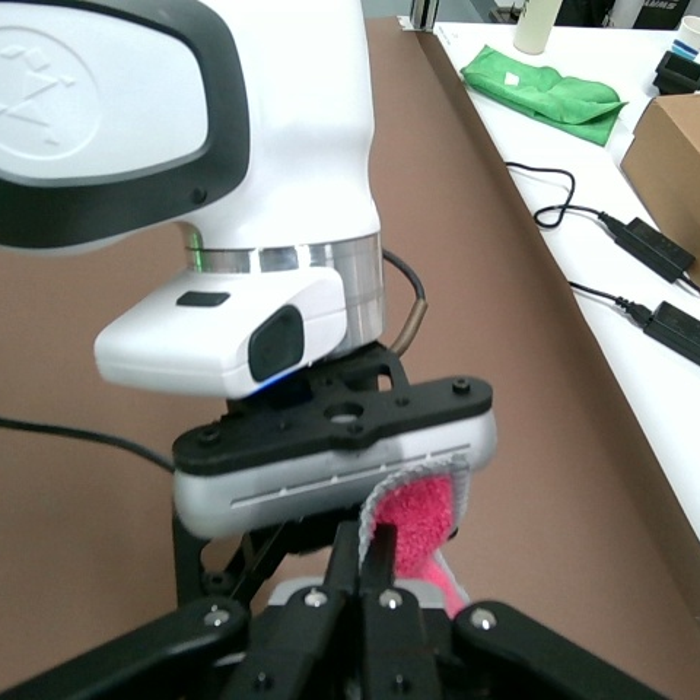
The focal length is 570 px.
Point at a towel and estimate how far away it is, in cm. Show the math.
Location: (584, 108)
Edge pixels: (472, 61), (615, 120)
Apparent size = √((615 - 472)² + (120 - 61)²) = 155 px
Physical size ≈ 27.9 cm
Distance from the camera = focal length · physical size / apparent size = 570 · 27.9 / 155 = 102.6 cm
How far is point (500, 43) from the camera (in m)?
1.11
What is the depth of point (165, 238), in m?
0.70
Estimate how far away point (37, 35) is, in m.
0.13
